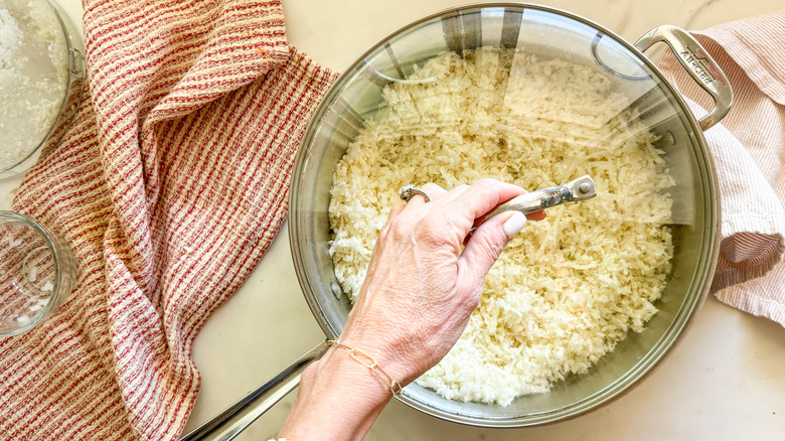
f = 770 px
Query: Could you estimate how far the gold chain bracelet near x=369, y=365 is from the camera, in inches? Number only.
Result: 19.5
